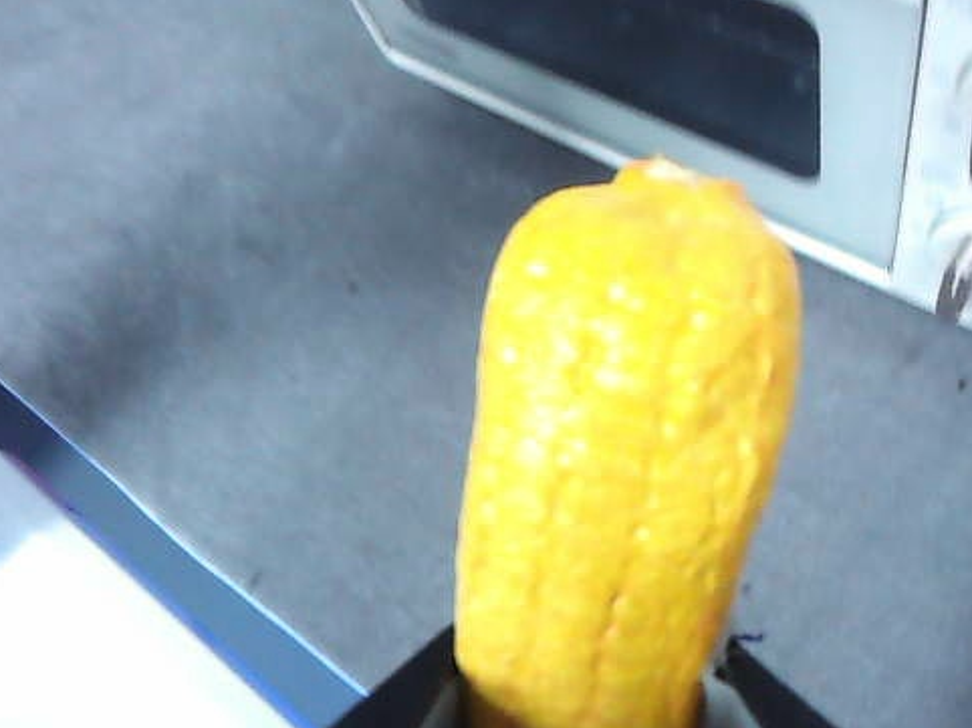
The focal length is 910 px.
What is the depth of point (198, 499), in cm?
46.1
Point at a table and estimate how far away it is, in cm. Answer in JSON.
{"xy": [228, 236], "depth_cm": 51.6}
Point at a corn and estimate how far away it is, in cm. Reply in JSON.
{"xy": [622, 535], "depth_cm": 9.9}
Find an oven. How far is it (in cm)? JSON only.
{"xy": [872, 113], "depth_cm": 29.8}
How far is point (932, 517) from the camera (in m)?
0.378
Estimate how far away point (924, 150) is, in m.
0.295
